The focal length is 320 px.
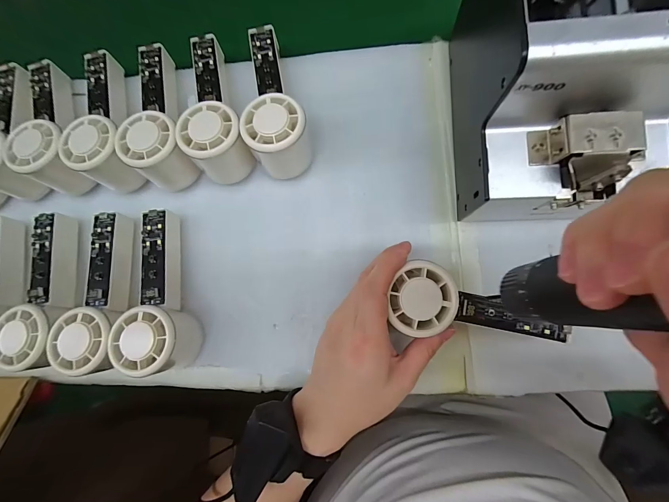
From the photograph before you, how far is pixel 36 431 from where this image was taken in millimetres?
303

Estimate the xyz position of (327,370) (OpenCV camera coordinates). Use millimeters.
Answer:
(-5, 93, 247)

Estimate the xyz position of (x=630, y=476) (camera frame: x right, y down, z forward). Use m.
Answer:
(0.135, 0.103, 0.144)

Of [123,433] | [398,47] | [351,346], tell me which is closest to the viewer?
[351,346]

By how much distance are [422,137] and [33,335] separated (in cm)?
39.0

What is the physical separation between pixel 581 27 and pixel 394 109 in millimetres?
173

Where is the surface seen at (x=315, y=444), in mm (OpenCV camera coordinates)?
(-15, 150, 246)

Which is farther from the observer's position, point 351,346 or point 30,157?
point 30,157

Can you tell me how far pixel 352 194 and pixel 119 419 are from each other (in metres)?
0.369

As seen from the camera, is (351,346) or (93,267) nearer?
(351,346)

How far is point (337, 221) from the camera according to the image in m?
0.316

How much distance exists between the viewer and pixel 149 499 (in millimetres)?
418

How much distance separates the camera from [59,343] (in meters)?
0.269

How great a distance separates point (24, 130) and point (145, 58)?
13.4 cm

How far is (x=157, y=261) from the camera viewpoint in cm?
29.3

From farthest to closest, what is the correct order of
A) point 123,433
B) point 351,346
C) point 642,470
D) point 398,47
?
point 123,433
point 398,47
point 351,346
point 642,470

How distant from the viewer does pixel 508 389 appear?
277 millimetres

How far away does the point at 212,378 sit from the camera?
312 mm

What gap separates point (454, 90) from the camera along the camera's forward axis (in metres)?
0.306

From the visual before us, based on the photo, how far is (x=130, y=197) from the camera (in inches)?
14.12

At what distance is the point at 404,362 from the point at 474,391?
0.092m

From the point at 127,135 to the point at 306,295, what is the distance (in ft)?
0.723

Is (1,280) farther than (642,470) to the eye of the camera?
Yes
